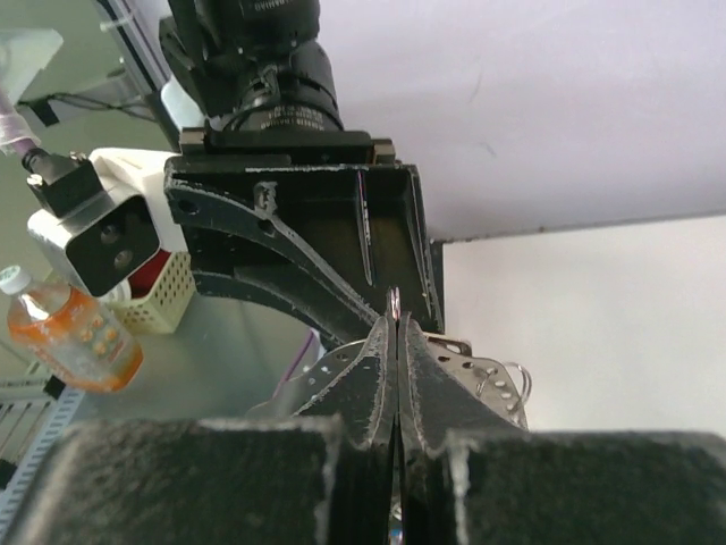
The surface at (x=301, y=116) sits 230 millimeters from the camera.
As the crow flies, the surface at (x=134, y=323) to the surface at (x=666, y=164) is 801 millimeters.
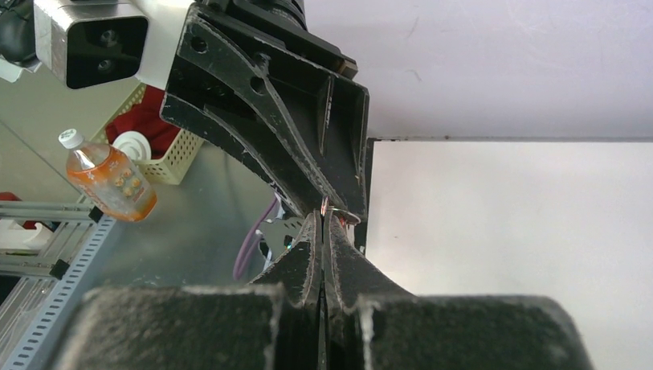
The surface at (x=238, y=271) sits 577 millimeters from the camera.
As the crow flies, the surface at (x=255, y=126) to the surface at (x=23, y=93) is 1364 millimeters.
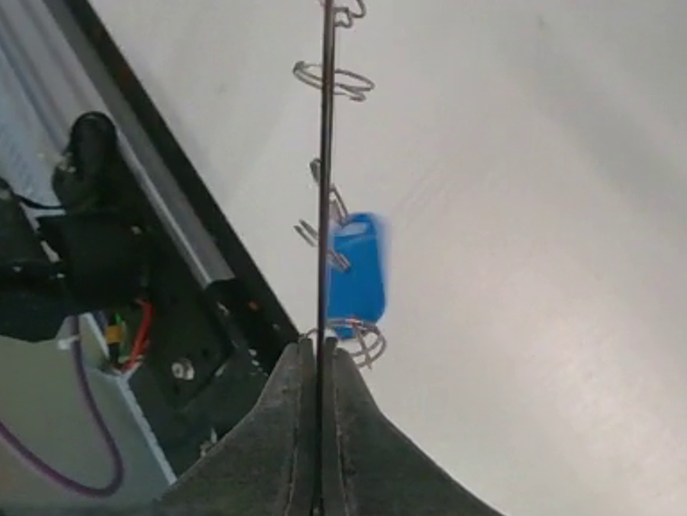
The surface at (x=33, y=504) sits 630 millimeters from the camera.
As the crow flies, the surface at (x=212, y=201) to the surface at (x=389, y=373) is 155 millimeters.
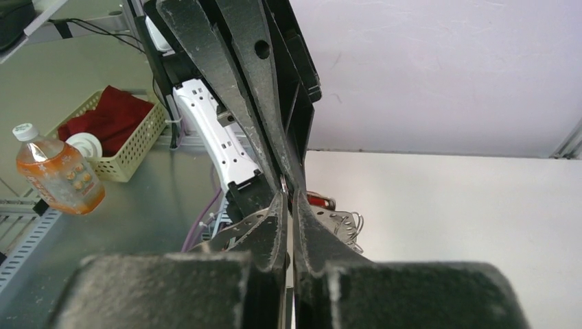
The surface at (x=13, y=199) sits 625 millimeters from the camera.
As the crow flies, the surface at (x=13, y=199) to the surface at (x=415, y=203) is 857 millimeters.
